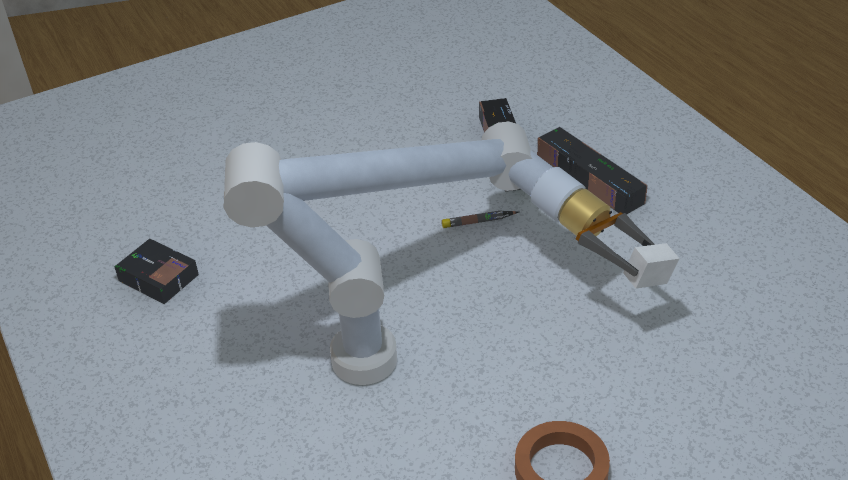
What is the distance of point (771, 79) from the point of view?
3.394 metres

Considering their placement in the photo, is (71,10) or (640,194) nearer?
(640,194)

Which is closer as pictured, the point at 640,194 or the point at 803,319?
the point at 803,319

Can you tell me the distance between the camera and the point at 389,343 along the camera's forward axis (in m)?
1.389

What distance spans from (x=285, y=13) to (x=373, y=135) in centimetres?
217.5

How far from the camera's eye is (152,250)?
5.091ft

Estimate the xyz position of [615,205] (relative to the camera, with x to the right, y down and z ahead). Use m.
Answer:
(0.287, -0.052, 1.615)

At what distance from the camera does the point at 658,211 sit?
5.306 ft

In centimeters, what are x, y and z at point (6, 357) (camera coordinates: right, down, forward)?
(-101.9, 28.7, 262.8)

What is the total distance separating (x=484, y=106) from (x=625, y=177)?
0.945 ft

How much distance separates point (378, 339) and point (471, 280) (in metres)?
0.209

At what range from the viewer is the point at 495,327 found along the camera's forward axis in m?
1.451

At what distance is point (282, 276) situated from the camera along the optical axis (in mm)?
1544

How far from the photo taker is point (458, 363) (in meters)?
1.405

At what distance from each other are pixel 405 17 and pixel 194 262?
2.531 feet

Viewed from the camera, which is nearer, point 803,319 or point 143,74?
point 803,319

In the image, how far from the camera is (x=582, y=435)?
128.0 cm
